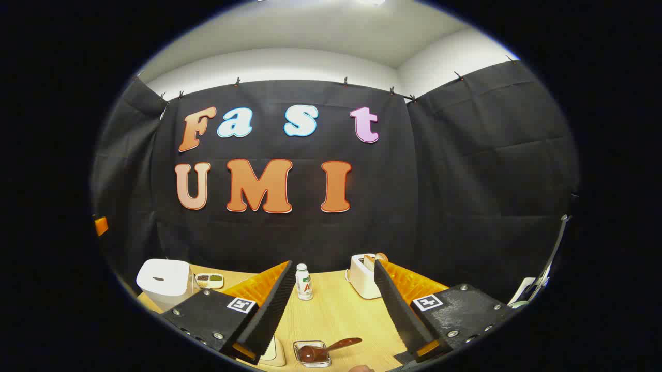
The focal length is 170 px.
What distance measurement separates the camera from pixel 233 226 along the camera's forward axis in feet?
2.57

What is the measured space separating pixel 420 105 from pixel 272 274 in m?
1.32

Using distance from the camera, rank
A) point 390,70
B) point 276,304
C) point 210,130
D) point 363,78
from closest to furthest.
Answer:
point 276,304, point 210,130, point 363,78, point 390,70

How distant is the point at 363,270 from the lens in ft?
1.76

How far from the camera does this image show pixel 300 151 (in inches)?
34.23

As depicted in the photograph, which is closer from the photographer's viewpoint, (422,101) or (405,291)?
(405,291)

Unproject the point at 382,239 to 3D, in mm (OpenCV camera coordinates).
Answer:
(313, 352, 959)

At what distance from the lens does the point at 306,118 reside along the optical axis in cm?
87.9

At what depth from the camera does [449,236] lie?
0.71 m

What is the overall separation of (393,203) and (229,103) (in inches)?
50.50

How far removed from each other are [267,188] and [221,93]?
2.819ft

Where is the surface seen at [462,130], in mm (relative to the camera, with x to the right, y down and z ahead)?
(718, -370, 652)

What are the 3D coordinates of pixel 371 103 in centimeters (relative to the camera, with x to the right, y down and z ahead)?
(26.8, -67.6, 97.6)

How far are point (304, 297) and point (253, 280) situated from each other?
1.900 feet

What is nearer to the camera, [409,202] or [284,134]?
[284,134]

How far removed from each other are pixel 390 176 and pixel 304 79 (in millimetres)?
938

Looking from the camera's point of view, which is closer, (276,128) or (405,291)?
(405,291)

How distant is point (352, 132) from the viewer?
3.070 ft

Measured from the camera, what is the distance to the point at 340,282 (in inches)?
26.66

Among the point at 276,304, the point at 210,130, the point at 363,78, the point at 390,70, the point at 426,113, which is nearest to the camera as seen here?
the point at 276,304

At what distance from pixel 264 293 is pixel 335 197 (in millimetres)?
820

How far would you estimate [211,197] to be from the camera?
756mm

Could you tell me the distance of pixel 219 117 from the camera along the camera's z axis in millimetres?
758
